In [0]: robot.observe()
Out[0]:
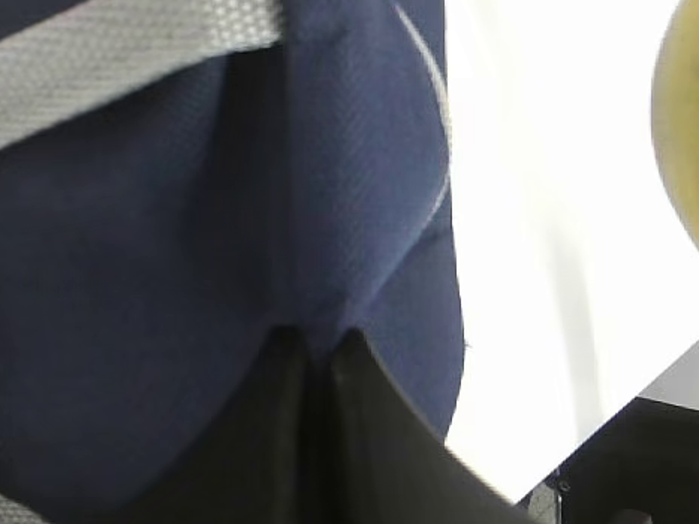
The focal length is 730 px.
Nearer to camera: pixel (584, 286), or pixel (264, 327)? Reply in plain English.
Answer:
Going with pixel (264, 327).
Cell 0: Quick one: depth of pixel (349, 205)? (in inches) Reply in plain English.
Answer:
Roughly 4.5 inches from the viewpoint.
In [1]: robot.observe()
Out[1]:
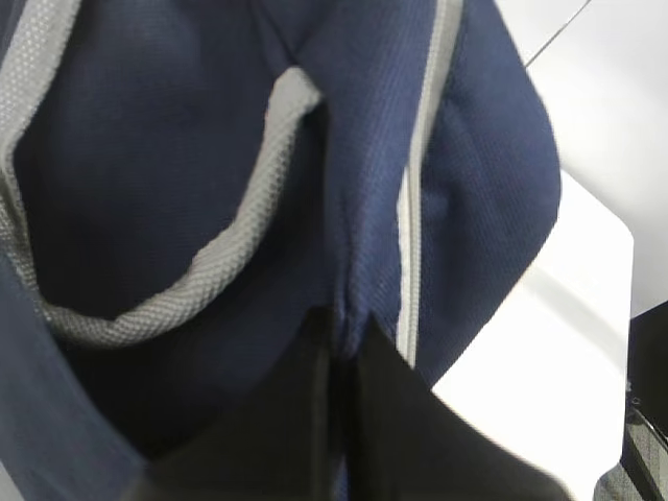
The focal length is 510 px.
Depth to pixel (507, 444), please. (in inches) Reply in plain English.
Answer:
It's about 15.2 inches away.
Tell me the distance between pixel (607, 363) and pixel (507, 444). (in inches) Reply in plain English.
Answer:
About 7.3 inches.
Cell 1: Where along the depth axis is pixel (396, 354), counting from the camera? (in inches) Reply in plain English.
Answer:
It's 3.7 inches away.
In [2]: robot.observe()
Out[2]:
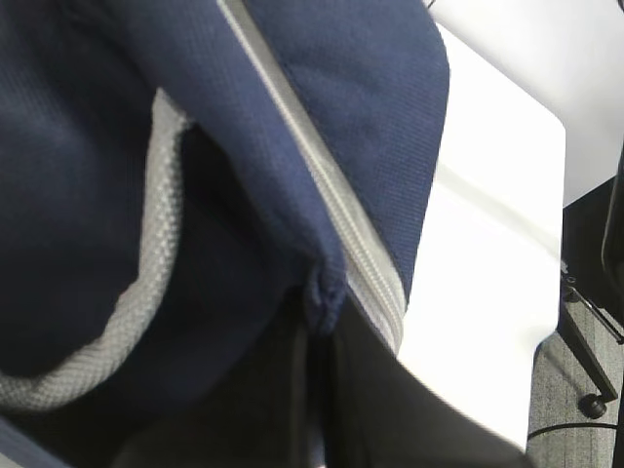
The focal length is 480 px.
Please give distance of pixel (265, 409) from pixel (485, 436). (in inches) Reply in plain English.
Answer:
Around 1.1 inches, point to point.
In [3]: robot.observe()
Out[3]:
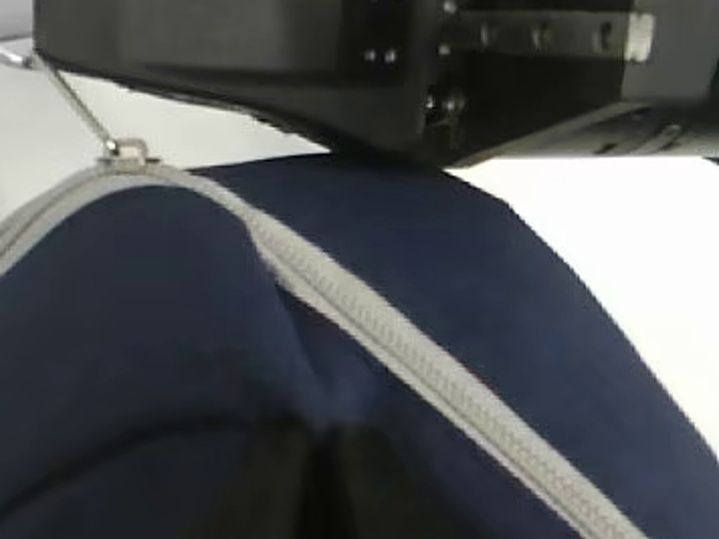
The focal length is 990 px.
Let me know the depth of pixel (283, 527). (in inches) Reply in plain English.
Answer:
3.5 inches from the camera.
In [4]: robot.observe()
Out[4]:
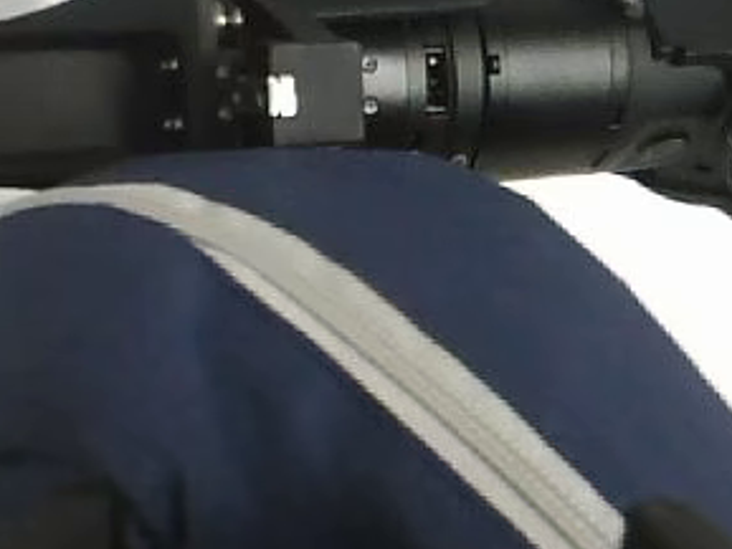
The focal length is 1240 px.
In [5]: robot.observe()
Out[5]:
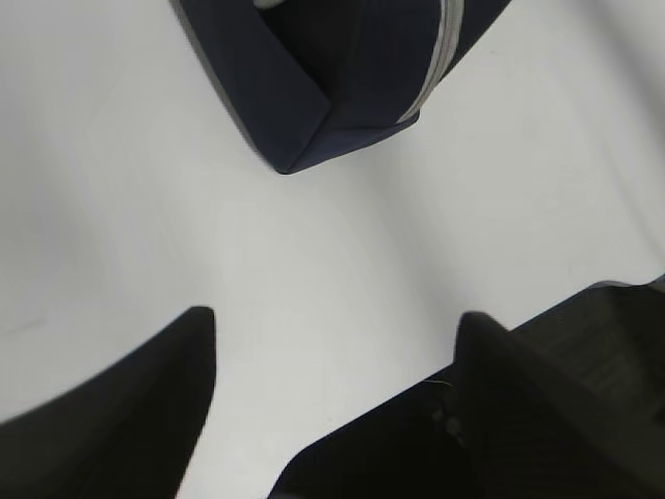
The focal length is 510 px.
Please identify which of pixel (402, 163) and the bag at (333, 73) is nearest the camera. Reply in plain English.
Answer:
That would be the bag at (333, 73).
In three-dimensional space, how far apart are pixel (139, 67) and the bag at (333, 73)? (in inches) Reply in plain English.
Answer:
Around 6.9 inches.
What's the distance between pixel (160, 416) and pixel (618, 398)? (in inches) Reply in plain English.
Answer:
Just about 19.5 inches.
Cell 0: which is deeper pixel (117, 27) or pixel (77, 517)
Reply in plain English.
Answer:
Pixel (77, 517), it's more distant.
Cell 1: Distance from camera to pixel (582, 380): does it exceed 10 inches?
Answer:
Yes.
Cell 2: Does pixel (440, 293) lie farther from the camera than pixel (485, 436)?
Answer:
Yes.
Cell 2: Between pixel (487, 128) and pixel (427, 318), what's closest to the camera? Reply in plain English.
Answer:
Pixel (427, 318) is the nearer one.
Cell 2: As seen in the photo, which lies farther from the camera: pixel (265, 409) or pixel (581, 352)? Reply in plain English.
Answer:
That's pixel (581, 352).
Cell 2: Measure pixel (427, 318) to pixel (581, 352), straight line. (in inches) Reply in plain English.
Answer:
~44.7 inches
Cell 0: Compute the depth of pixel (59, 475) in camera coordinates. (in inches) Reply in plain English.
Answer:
Roughly 5.1 inches.
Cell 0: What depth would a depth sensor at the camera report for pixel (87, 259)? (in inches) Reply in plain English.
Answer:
4.8 inches.
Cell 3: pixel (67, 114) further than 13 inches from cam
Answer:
Yes.
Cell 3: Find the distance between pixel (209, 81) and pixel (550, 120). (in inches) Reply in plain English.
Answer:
roughly 2.6 inches
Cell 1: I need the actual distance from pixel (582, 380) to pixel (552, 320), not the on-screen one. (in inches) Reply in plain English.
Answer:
About 2.4 inches apart.
